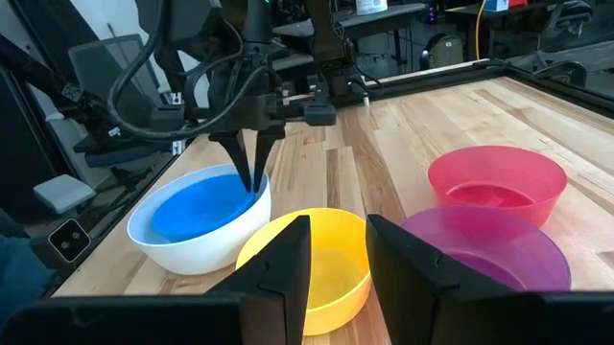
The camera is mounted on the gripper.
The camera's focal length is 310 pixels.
Distance of the point at column 510, row 41 from the lens? Tell me briefly.
The depth is 107.4 in.
If you stretched a string from the point at column 510, row 41 straight to the point at column 236, row 282, how long would it be? Tell me briefly.
Around 134.5 in, point to point.
So how much further back is the point at column 92, row 76 than the point at column 234, row 59, then? Tell me briefly.
About 44.0 in further away.
How far off is the point at column 354, row 80 from whoever took this picture? Tell me briefly.
Around 27.8 in.
Is the point at column 241, row 197 or the point at column 236, row 282 the nearer one? Tell me briefly.
I'd say the point at column 236, row 282.
What is the distance between the camera and the point at column 468, row 103? Tell me briefly.
23.6 in or so.
